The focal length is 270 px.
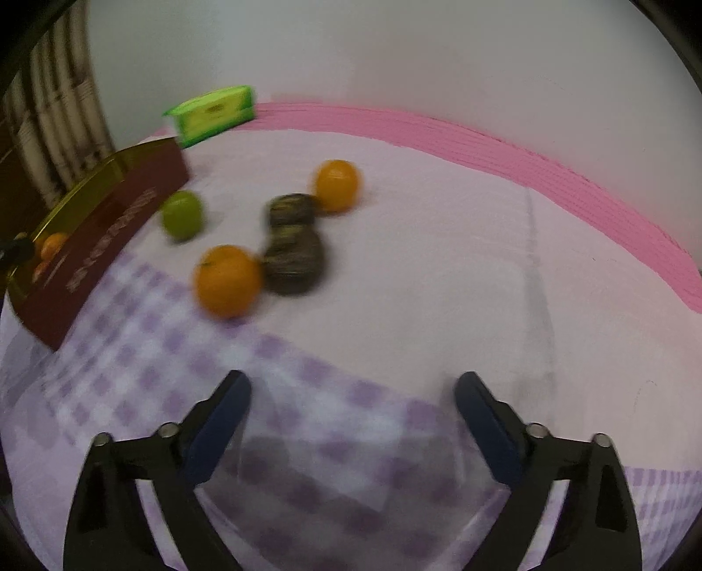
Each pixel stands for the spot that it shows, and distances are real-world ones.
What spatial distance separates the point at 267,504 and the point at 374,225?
17.4 centimetres

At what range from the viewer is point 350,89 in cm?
35.4

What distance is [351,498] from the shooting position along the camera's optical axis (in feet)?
0.289

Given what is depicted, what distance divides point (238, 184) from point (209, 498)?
239 millimetres

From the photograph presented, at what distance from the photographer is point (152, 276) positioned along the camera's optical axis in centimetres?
15.4

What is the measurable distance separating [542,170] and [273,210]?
13.52 inches

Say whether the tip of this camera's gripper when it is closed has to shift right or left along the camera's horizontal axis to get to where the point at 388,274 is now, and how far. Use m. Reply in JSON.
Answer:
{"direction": "right", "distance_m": 0.020}

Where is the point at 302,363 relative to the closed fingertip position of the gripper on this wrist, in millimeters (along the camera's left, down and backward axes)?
(24, -6, 5)

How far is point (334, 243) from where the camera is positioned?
17.0 cm

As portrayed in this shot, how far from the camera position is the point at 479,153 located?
0.272 metres

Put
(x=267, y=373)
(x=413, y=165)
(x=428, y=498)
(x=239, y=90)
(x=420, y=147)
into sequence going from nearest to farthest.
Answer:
1. (x=428, y=498)
2. (x=267, y=373)
3. (x=413, y=165)
4. (x=420, y=147)
5. (x=239, y=90)

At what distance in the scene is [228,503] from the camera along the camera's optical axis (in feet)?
0.270

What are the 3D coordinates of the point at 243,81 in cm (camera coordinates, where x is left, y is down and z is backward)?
(22.2, -43.9, -38.8)

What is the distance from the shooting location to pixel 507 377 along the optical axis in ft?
0.386

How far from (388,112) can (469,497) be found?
45.8 centimetres

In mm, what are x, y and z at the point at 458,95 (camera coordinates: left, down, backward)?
(-158, -299, -295)

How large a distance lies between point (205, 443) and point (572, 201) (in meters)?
0.386

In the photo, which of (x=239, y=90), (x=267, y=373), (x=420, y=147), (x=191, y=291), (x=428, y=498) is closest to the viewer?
(x=428, y=498)

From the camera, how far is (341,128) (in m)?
0.302

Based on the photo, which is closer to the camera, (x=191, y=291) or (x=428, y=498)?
(x=428, y=498)

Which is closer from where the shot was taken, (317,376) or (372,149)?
(317,376)

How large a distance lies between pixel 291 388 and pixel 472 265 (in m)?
0.130

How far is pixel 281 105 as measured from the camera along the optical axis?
0.397 m

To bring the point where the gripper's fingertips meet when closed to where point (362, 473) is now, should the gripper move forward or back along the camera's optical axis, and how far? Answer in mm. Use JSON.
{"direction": "back", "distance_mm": 35}

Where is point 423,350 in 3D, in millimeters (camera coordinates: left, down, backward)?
(-35, 26, -128)

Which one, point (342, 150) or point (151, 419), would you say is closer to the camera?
point (151, 419)

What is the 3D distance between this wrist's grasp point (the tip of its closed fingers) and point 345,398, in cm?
1.7
